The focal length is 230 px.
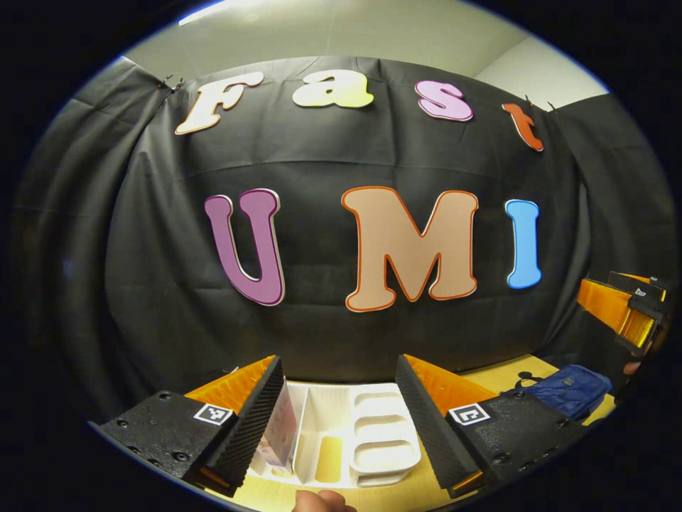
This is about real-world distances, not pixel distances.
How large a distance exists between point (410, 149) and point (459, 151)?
0.478ft

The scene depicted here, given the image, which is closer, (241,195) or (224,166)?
(241,195)

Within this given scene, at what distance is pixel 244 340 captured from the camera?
1.936 feet

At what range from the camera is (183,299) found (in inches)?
21.63

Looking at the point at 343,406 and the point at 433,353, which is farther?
the point at 433,353

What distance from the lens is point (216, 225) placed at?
535mm

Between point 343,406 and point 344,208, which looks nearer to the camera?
point 343,406

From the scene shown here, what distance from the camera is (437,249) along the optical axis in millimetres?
501

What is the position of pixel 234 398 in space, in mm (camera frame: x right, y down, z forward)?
(-50, 75, 78)

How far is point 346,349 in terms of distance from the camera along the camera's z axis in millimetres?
569

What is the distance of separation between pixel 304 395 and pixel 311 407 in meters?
0.03

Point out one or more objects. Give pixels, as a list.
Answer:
- blue schoolbag [570, 390]
- pinkish book [279, 432]
- white bookshelf [377, 434]

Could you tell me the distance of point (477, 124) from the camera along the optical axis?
19.48 inches

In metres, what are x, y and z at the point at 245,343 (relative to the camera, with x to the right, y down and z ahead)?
(-0.287, 0.297, 0.593)

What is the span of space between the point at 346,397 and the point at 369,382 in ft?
0.93

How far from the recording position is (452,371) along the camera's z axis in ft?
1.90

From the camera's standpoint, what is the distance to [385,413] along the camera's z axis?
30.4 centimetres

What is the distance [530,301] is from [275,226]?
2.637 ft
